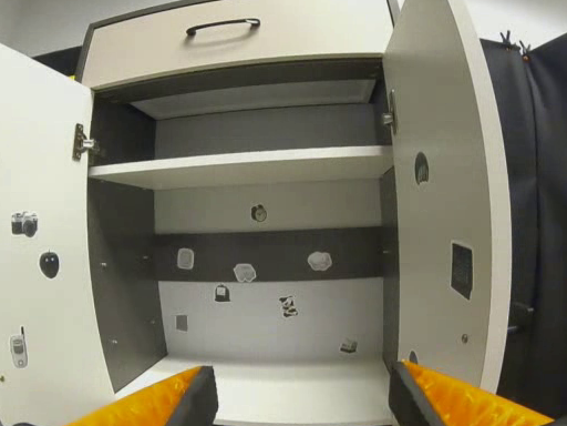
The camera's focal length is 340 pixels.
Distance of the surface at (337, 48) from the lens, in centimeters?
37.9 cm.
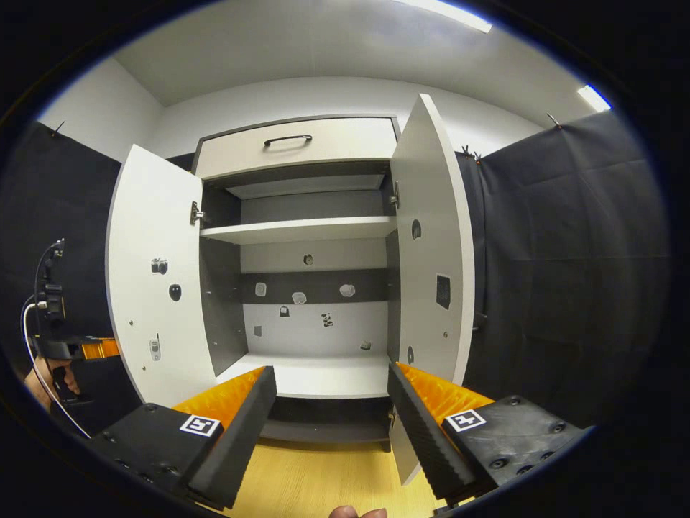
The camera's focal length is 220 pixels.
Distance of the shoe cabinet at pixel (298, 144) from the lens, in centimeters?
40.1 cm.
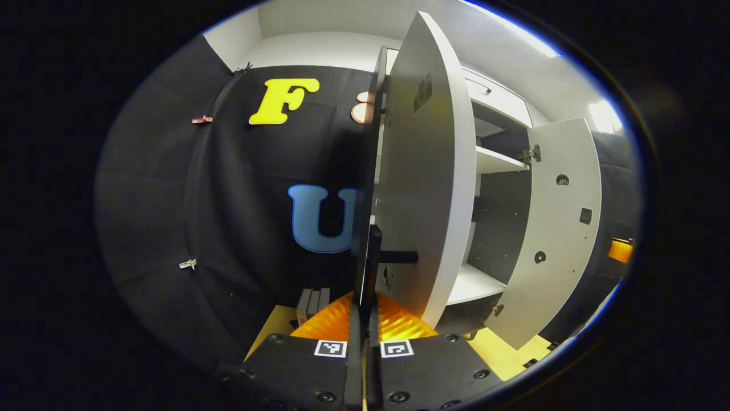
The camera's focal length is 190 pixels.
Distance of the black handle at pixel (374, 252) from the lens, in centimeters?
10.3 cm.
